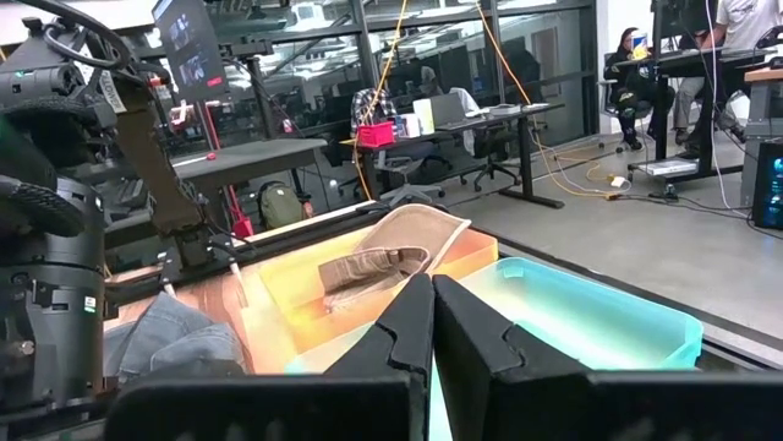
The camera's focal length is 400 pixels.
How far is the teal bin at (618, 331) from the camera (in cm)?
32.9
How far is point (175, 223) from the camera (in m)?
0.66
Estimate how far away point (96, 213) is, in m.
0.24
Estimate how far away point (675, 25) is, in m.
3.30
